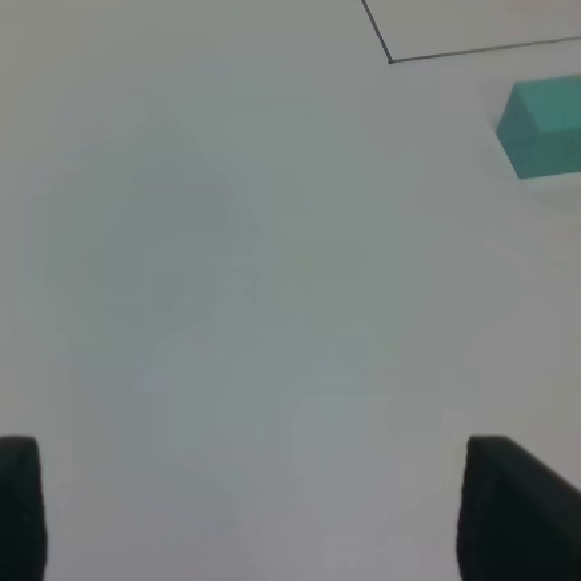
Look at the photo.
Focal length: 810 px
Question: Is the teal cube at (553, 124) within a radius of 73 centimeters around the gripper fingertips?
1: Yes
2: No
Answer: 1

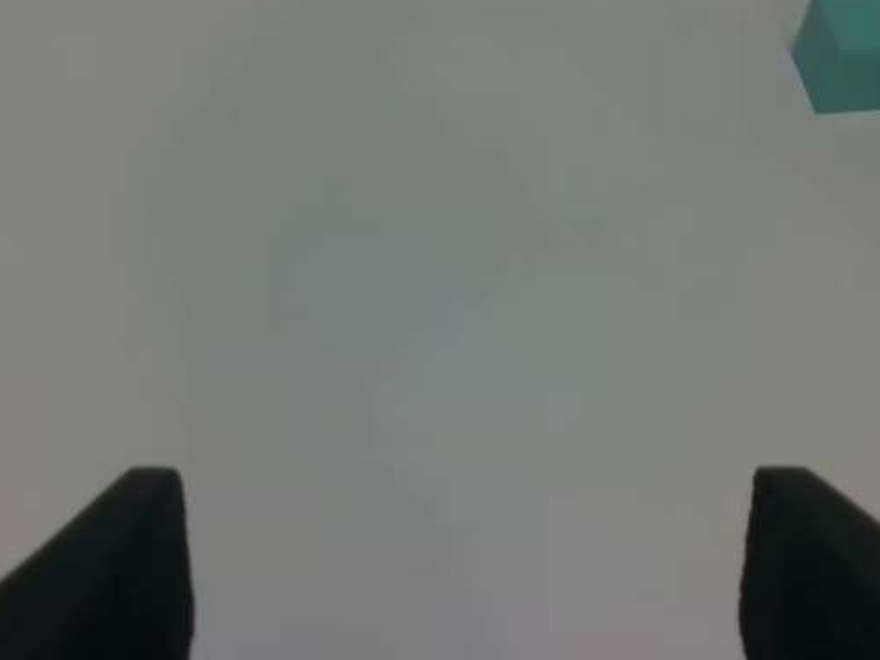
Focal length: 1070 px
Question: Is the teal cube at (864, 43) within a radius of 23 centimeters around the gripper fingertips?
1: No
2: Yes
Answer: 1

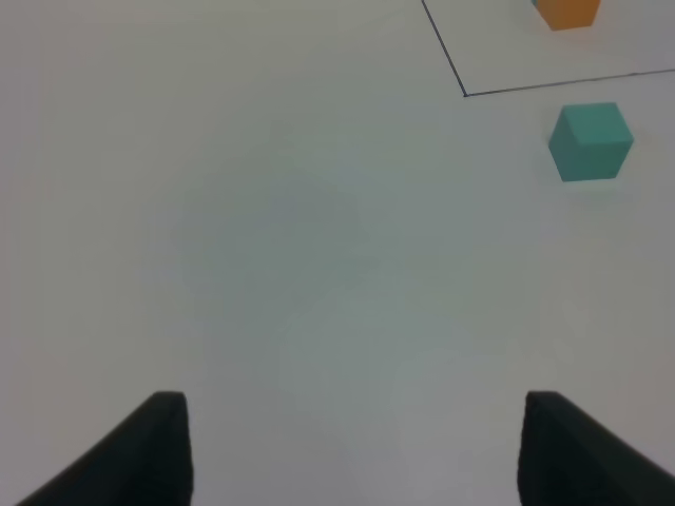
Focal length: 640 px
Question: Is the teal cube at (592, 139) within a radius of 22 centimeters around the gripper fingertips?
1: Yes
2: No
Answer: 2

